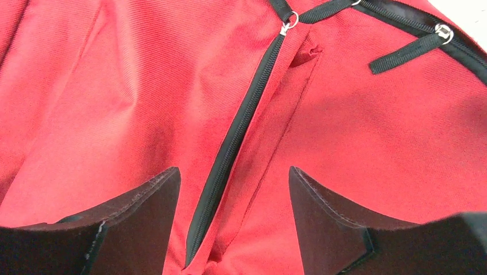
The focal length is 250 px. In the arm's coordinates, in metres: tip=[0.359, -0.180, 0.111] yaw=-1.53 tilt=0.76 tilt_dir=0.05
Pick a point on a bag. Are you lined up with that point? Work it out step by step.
Bag: pixel (232, 91)
Where the gripper would land if lowered straight down: (236, 158)
Gap right in the image: about -0.003 m
Gap up in the image: about 0.051 m
Image right, in the arm's axes = (cos(yaw), sin(yaw)) = (cos(-1.53), sin(-1.53)) = (0.041, -0.999)
Image up, in the arm's axes = (-sin(yaw), cos(yaw)) = (0.999, 0.041)
Move = gap right * image right + gap up * image up = -0.003 * (0.041, -0.999) + 0.051 * (0.999, 0.041) = (0.051, 0.005) m
New position = tip + move = (0.359, -0.180) + (0.051, 0.005) = (0.410, -0.175) m
Length of the move = sqrt(0.051^2 + 0.005^2) = 0.051 m
Lined up (within 0.02 m)? 0.051 >= 0.02, so no
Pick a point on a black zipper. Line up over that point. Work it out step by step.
Black zipper: pixel (215, 184)
Where the gripper would land if lowered straight down: (236, 158)
Gap right in the image: about -0.016 m
Gap up in the image: about -0.021 m
Image right, in the arm's axes = (cos(yaw), sin(yaw)) = (cos(-1.53), sin(-1.53)) = (0.041, -0.999)
Image up, in the arm's axes = (-sin(yaw), cos(yaw)) = (0.999, 0.041)
Move = gap right * image right + gap up * image up = -0.016 * (0.041, -0.999) + (-0.021) * (0.999, 0.041) = (-0.022, 0.015) m
New position = tip + move = (0.359, -0.180) + (-0.022, 0.015) = (0.337, -0.165) m
Length of the move = sqrt((-0.022)^2 + 0.015^2) = 0.027 m
Lined up already (within 0.02 m)? 0.027 >= 0.02, so no
